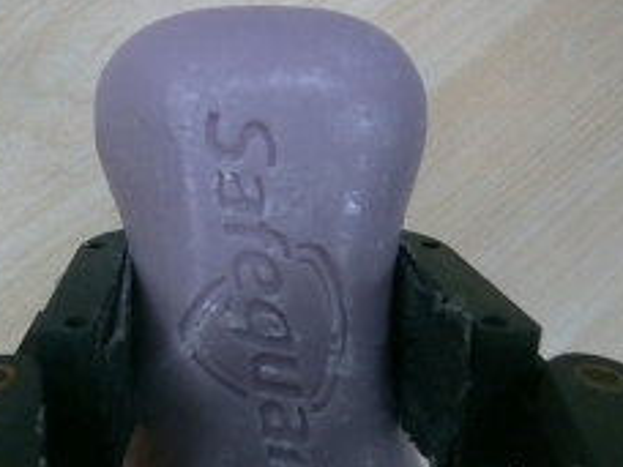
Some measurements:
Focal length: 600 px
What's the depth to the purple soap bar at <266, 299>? Approximately 81 millimetres.
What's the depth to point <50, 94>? Approximately 151 millimetres.
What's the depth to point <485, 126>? Approximately 186 millimetres.
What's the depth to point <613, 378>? Approximately 73 millimetres.
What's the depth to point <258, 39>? Approximately 80 millimetres.
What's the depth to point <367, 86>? Approximately 81 millimetres.
